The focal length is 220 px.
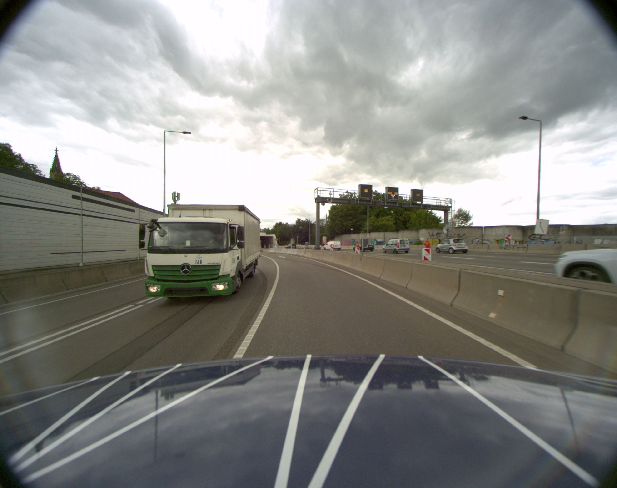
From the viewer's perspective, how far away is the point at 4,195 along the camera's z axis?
8280 mm

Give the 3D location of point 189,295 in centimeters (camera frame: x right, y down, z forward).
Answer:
(-326, 133, 585)

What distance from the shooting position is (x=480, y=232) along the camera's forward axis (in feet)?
107

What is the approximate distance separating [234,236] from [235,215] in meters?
0.95

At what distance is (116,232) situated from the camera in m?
14.0

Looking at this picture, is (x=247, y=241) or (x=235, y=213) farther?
(x=247, y=241)

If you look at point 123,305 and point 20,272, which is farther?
point 20,272

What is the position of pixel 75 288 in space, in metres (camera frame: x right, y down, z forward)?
(-10.32, 1.85, 9.54)

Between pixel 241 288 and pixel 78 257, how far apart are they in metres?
9.62

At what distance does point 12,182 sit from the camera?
8523 mm

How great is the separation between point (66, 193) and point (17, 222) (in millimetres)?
2495

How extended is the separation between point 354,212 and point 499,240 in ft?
136

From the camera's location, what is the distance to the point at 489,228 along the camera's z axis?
31866mm

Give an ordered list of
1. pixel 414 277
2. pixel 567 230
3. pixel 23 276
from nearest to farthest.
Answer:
1. pixel 414 277
2. pixel 23 276
3. pixel 567 230

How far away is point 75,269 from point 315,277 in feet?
40.2

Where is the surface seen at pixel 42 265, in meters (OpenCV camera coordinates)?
(-11.85, 0.84, 9.60)

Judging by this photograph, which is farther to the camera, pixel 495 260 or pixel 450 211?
pixel 450 211

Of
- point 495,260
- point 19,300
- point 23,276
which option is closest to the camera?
point 19,300

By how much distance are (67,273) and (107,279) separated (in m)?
1.73

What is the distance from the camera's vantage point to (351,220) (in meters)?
64.8

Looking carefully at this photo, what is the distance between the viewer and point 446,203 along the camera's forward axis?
94.3ft

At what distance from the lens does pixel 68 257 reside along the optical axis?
10751 mm

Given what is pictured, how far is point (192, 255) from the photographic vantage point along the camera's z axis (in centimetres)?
589
